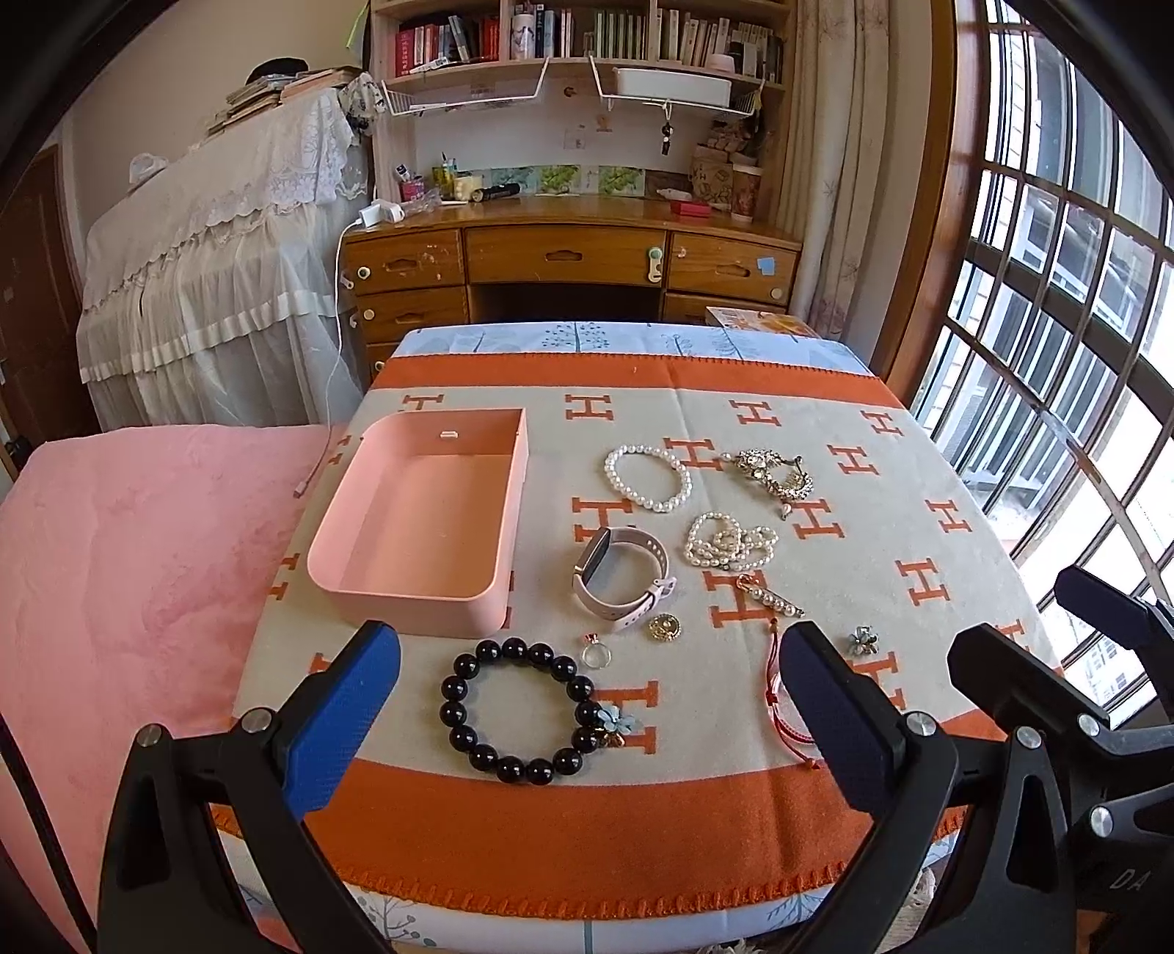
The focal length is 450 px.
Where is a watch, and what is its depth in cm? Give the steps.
Pixel: (662, 588)
Edge pixels: (592, 537), (651, 610)
Apparent size = sqrt((651 - 592)^2 + (610 - 537)^2) = 94 px
Real size: about 6.0 cm
Depth = focal length * real size / apparent size = 450 * 6.0 / 94 = 28.7 cm
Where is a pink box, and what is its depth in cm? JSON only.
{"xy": [413, 541], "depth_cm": 31.5}
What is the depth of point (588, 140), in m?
1.151
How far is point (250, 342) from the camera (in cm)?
100.3
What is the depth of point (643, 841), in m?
0.179
